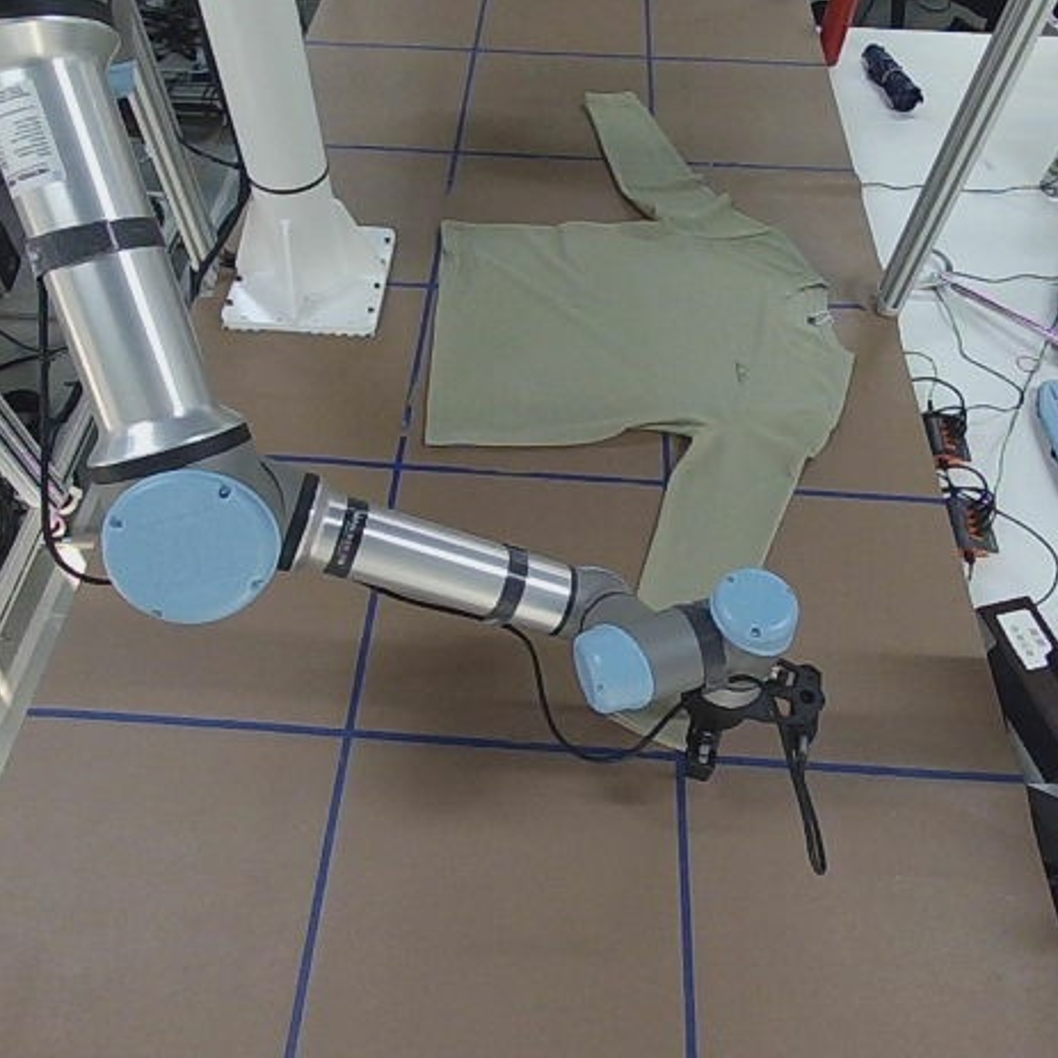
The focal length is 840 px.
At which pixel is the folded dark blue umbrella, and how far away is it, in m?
(894, 81), 2.010 m
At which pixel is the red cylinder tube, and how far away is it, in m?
(842, 3), 1.975 m
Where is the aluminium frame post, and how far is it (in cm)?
(1004, 55), 107.2 cm
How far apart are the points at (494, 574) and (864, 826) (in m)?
0.535
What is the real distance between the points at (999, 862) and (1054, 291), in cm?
115.4
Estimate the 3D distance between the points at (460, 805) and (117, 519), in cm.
56.2
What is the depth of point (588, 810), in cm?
97.4
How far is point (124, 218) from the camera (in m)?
0.569
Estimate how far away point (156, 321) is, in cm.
58.6
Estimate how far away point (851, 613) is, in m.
1.117
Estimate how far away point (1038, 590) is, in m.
1.251
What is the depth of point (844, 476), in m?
1.251
